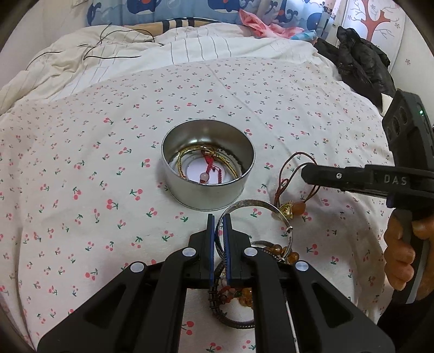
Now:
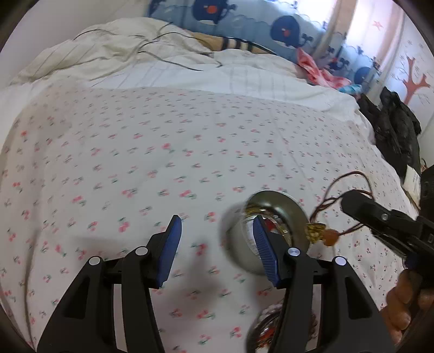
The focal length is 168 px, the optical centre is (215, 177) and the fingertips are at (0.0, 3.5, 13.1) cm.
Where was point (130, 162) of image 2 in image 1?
[80, 143]
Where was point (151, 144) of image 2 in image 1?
[96, 124]
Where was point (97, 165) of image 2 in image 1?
[56, 155]
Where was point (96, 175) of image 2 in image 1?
[55, 163]
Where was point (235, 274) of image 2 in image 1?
[177, 212]
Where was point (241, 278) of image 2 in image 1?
[184, 216]
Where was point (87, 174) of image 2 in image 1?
[49, 165]
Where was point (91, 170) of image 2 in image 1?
[52, 161]
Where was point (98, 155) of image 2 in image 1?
[55, 147]
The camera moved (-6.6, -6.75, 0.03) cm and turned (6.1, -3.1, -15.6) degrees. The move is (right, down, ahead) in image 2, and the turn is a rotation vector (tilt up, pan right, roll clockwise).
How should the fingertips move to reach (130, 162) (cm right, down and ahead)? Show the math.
Match in image 1: (80, 143)
Lens distortion: too large to triangulate
Estimated depth ≈ 22.0 cm
Right of the camera ≈ -12.4 cm
Down from the camera ≈ -2.2 cm
From the fingertips = (right, down, depth) - fingertips = (-12.4, -2.2, 22.0) - (0.0, 3.5, 13.1) = (-12.4, -5.7, 8.9) cm
Is that point where the fingertips would close? no
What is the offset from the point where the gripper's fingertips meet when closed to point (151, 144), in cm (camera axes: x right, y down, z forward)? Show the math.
Match in image 1: (96, 124)
Lens distortion: too large to triangulate
Estimated depth ≈ 25.0 cm
Right of the camera ≈ -10.2 cm
Down from the camera ≈ -5.1 cm
From the fingertips = (right, down, depth) - fingertips = (-10.2, -5.1, 25.0) - (0.0, 3.5, 13.1) = (-10.2, -8.6, 11.9) cm
Is that point where the fingertips would close? no
